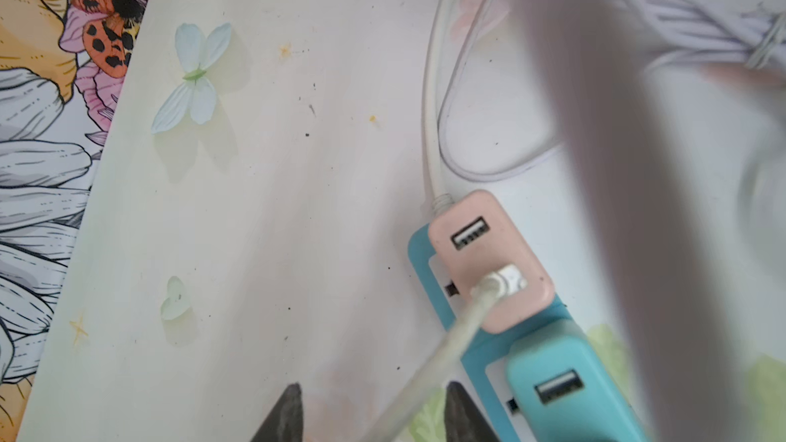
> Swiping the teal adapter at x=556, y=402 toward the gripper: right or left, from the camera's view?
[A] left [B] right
A
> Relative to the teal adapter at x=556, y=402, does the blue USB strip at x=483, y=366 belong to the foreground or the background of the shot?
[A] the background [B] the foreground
A
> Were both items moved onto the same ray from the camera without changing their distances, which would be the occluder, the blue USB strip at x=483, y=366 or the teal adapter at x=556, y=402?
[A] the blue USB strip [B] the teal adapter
B
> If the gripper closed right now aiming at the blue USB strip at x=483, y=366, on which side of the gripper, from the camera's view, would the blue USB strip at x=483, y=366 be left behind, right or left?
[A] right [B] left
A
